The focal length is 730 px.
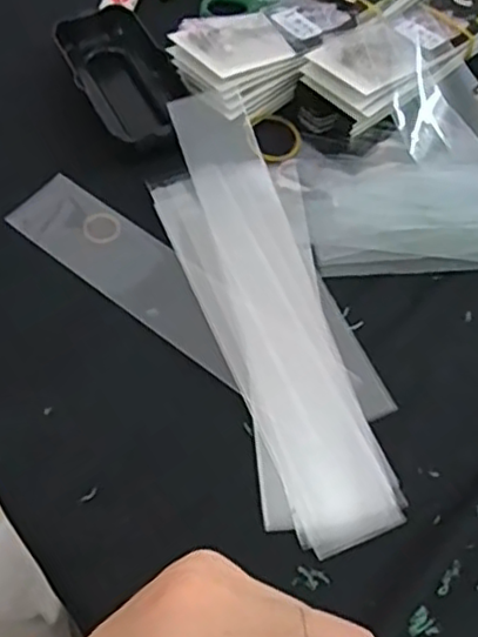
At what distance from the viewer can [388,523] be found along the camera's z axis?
30.4cm

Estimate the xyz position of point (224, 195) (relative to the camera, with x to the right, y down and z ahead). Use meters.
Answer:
(-0.008, -0.067, 0.397)

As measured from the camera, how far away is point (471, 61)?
18.34 inches

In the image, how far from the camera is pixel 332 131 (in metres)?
0.424

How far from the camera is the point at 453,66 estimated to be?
17.91 inches

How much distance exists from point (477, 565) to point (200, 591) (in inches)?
6.76

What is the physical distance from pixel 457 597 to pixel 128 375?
228 mm

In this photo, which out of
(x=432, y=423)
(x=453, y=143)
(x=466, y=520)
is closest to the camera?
(x=466, y=520)

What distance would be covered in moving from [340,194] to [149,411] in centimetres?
17.1

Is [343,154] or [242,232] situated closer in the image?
[242,232]

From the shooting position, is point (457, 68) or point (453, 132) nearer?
point (453, 132)

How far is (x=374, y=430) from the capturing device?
1.072 feet

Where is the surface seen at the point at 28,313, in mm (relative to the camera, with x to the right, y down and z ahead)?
(-126, -3, 437)

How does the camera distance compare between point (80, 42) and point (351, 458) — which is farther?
point (80, 42)

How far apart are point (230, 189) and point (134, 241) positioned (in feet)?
0.201

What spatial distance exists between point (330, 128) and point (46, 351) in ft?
0.703

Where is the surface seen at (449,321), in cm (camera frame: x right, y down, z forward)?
(10.5, 0.1, 36.2)

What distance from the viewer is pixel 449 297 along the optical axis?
36.9cm

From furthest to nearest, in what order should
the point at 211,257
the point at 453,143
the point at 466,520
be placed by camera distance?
1. the point at 453,143
2. the point at 211,257
3. the point at 466,520

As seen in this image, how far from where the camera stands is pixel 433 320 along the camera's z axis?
363 millimetres

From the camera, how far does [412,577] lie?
291 millimetres

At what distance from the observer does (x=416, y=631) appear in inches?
11.20

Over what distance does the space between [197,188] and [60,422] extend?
16.7 cm
